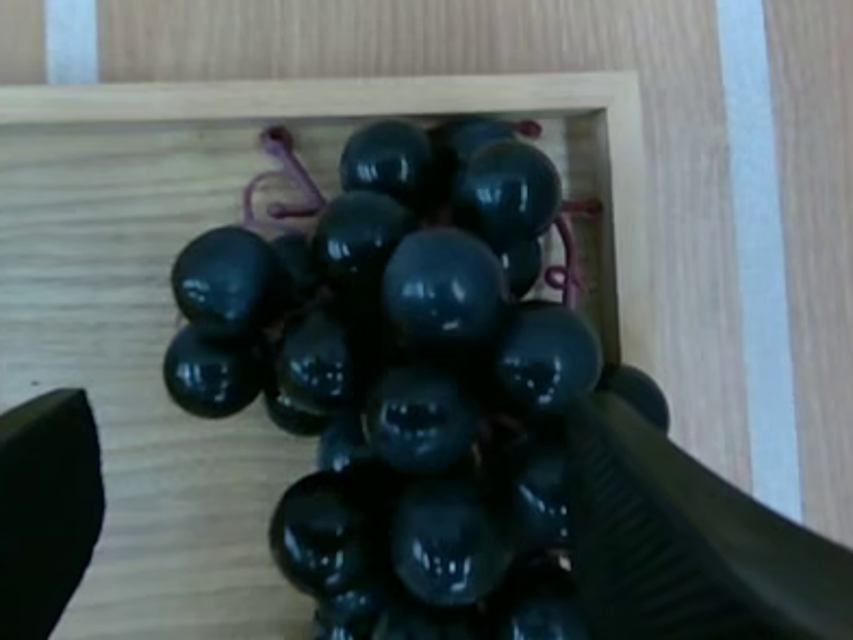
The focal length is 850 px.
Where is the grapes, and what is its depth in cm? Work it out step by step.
Position in the image: (424, 385)
Edges: (367, 419), (478, 419)
Size in pixels = 478 - 367 = 111 px
Real size ≈ 1.9 cm
Depth = focal length · real size / size in pixels = 850 · 1.9 / 111 = 14.5 cm
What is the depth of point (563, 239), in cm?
19.5
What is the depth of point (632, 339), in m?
0.182
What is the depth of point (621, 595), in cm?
9.1
